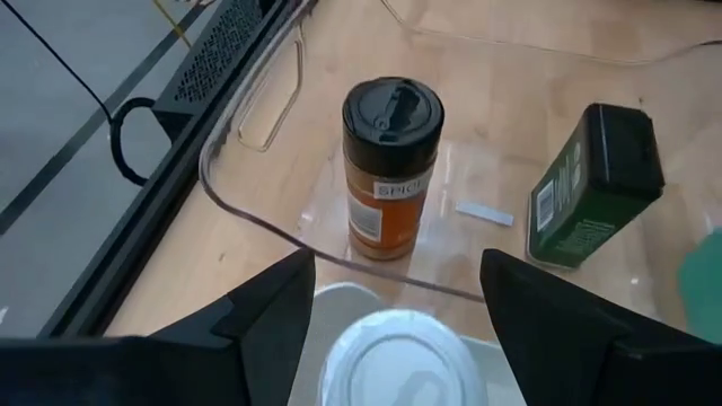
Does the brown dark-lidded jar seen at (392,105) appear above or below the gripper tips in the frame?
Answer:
Above.
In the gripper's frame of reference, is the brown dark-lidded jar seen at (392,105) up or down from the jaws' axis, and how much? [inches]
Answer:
1.7 up
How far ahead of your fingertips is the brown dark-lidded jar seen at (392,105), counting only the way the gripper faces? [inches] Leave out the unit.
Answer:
2.7
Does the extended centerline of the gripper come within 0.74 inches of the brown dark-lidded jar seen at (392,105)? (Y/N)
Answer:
N.
